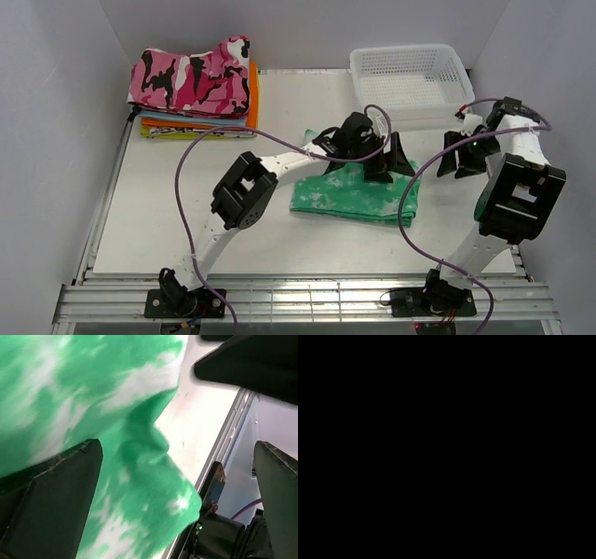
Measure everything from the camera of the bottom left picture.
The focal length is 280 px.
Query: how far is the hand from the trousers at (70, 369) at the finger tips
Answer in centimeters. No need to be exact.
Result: around 7 centimeters
